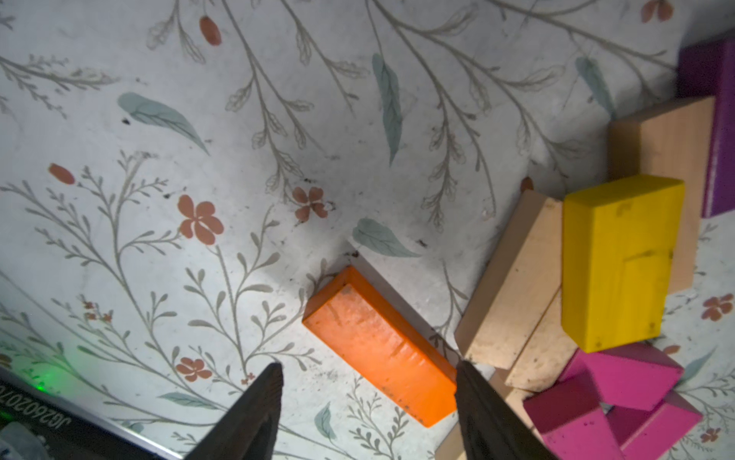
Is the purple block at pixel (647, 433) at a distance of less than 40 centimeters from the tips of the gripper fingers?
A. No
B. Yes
B.

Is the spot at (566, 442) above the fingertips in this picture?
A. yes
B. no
B.

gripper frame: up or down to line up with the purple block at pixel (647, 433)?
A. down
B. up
A.

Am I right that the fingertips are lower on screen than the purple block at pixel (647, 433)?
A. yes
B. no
B.

